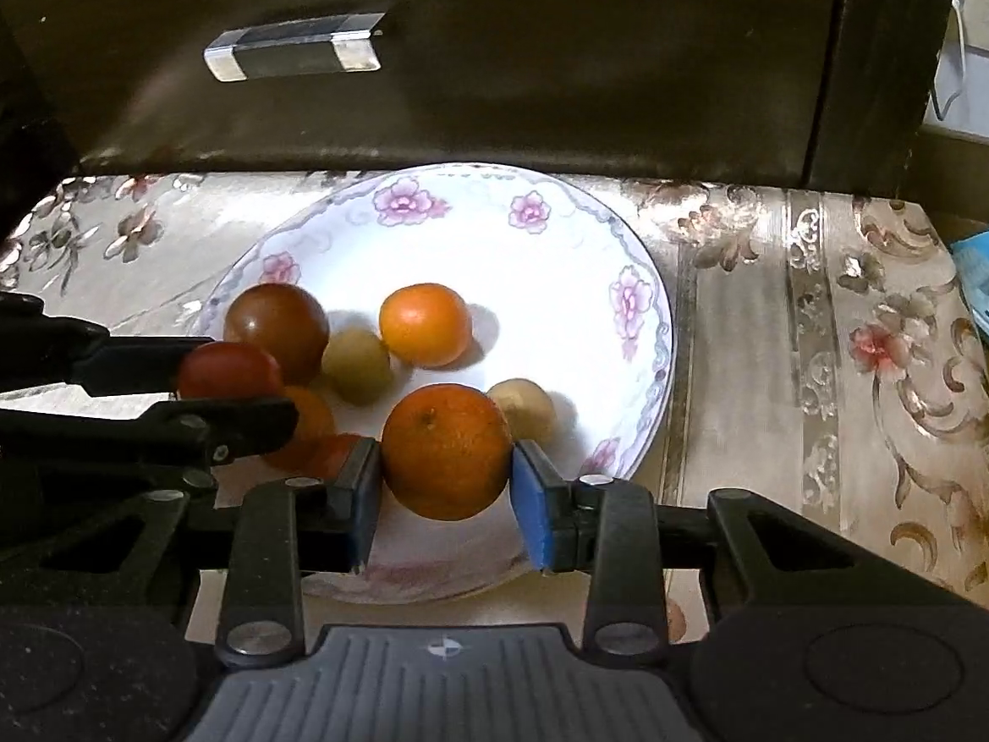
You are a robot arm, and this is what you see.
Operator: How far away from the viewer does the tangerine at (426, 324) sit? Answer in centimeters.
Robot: Estimated at 21.9 cm.
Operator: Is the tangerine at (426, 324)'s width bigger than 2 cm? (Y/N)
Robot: Y
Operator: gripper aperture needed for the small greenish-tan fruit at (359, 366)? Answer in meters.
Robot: Just about 0.029 m.
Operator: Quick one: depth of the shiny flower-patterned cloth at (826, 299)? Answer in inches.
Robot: 8.6 in, roughly.
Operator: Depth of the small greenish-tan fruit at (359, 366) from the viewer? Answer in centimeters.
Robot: Its depth is about 22.3 cm.
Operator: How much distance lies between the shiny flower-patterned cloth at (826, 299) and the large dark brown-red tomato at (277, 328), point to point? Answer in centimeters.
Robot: Looks like 21.3 cm.
